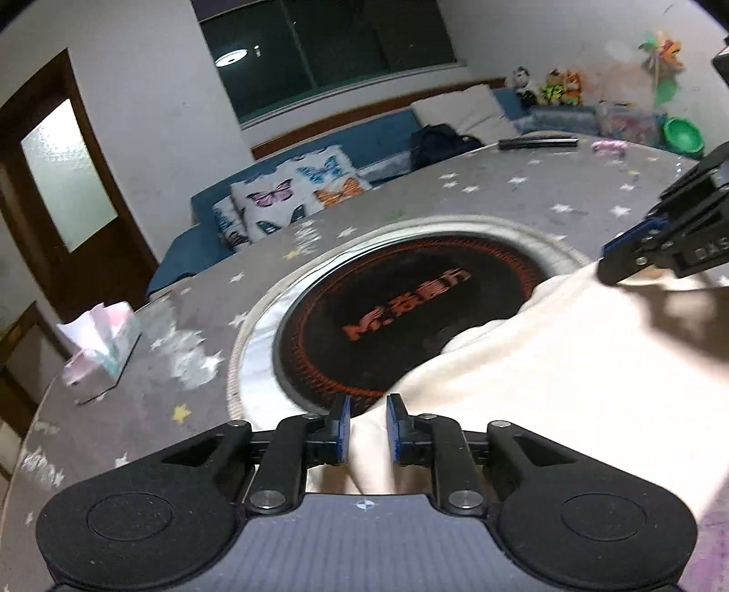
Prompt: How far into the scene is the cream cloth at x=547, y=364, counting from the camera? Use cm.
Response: 15.8

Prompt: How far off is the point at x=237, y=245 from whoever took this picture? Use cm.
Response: 147.1

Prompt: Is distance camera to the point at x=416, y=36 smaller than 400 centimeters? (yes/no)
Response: yes

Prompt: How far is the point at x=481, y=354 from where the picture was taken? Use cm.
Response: 16.8

